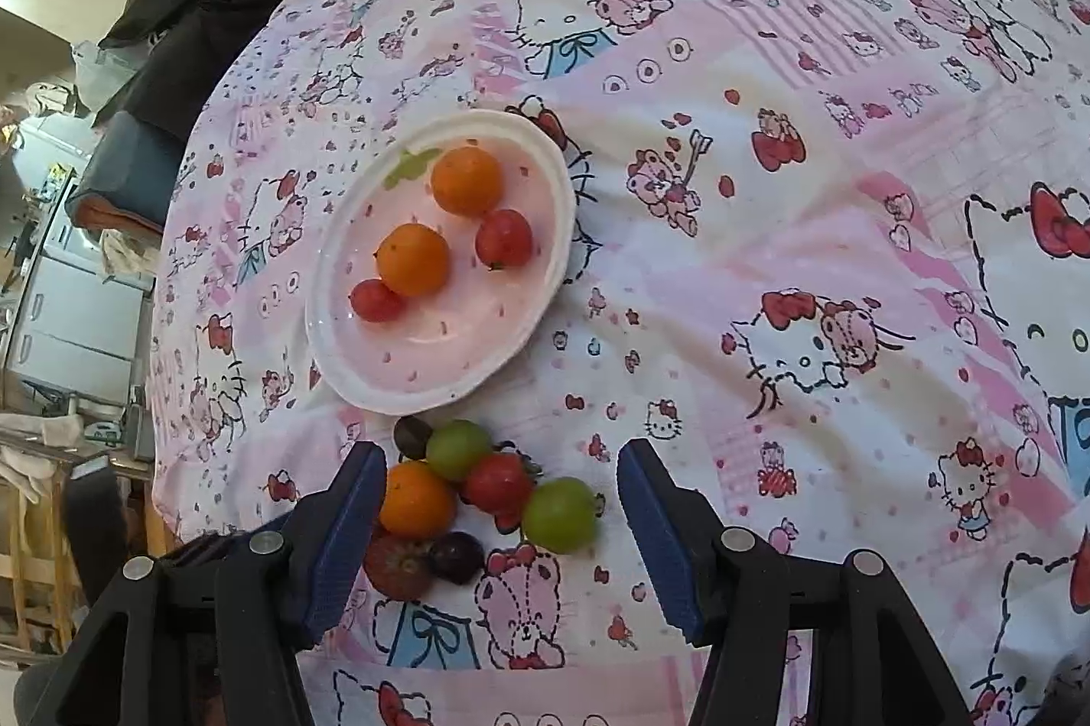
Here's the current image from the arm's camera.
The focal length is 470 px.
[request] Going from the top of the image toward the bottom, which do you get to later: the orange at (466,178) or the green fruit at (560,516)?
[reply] the green fruit
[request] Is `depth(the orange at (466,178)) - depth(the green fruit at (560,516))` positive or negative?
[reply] positive
